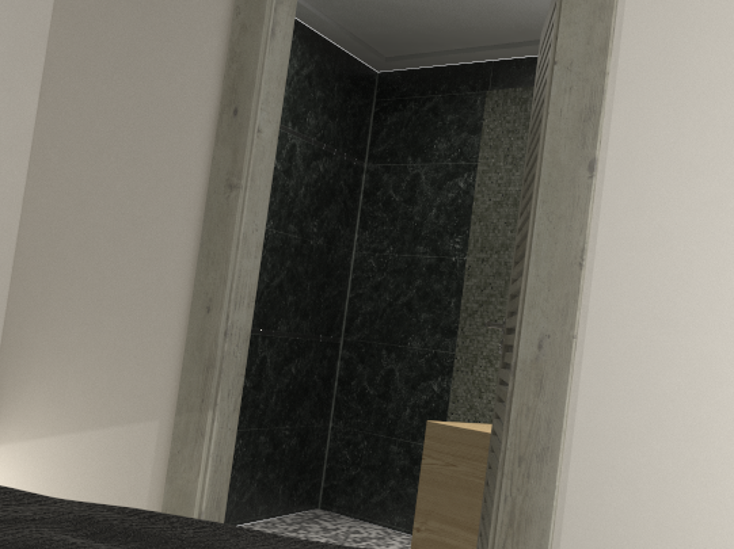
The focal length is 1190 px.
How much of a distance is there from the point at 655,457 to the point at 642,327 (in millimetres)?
385

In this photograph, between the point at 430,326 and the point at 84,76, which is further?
the point at 430,326

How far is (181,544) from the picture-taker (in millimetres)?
1852

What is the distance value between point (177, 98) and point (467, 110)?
9.26ft

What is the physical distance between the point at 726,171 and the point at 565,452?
97cm

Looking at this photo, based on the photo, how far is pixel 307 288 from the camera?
713 cm

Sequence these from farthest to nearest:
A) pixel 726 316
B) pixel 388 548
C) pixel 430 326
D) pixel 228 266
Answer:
pixel 430 326
pixel 388 548
pixel 228 266
pixel 726 316

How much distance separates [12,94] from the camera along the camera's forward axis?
4778mm

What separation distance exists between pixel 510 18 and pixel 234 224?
244 cm

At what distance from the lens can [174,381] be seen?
4.37 metres

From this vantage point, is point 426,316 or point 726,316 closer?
point 726,316

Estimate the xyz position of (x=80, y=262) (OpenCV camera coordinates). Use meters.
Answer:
(-1.05, -0.05, 4.68)

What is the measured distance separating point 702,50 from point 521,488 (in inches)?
56.2

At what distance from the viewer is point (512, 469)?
141 inches

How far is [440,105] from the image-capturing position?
23.6 ft

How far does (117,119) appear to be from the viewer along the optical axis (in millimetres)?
4664

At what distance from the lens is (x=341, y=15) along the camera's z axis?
6.58 m

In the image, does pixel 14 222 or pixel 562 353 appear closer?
pixel 562 353

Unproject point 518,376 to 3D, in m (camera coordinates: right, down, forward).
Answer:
(0.46, 0.31, 3.60)

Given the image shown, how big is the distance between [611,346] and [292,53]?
3.69 meters

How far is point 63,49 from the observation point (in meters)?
4.87

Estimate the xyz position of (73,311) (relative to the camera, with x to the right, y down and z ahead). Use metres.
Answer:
(-1.08, 0.14, 4.67)

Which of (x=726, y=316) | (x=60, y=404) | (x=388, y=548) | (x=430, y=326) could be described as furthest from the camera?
(x=430, y=326)
